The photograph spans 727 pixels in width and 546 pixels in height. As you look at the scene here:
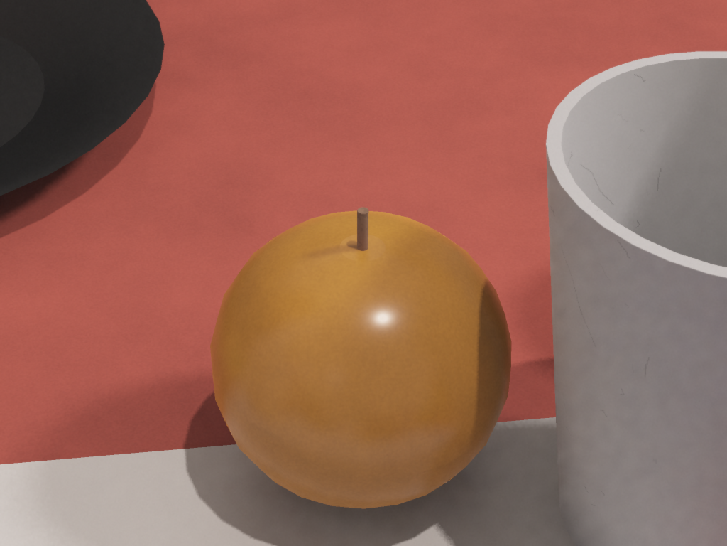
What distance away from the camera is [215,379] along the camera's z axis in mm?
315

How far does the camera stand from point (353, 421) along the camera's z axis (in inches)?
11.53

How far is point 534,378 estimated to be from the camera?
1.222ft

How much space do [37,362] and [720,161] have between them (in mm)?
189

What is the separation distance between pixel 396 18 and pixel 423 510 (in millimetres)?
256

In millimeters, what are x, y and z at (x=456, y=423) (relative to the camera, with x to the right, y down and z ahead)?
(20, 33, 301)

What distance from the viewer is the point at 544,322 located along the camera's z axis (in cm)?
39.1

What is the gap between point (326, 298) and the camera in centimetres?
29.6

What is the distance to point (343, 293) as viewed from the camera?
0.972 ft

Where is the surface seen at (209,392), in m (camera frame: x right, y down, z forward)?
(-0.041, 0.032, 0.367)

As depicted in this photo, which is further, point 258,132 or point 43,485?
point 258,132

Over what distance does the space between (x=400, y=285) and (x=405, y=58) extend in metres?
0.227

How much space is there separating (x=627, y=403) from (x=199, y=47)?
0.289m

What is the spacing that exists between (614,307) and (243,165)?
0.705 feet

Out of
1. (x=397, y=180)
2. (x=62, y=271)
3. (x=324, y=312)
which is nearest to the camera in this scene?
(x=324, y=312)

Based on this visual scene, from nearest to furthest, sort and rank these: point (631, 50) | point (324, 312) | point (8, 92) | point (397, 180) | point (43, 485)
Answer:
1. point (324, 312)
2. point (43, 485)
3. point (397, 180)
4. point (8, 92)
5. point (631, 50)

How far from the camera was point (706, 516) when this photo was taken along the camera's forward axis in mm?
287

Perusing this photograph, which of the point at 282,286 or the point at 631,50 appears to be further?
the point at 631,50

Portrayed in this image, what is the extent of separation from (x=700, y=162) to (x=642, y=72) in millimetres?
29

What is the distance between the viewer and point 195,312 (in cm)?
39.3

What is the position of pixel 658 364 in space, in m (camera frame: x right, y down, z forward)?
(0.056, 0.017, 0.262)

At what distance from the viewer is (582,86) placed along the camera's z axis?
291mm

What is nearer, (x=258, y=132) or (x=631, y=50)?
(x=258, y=132)
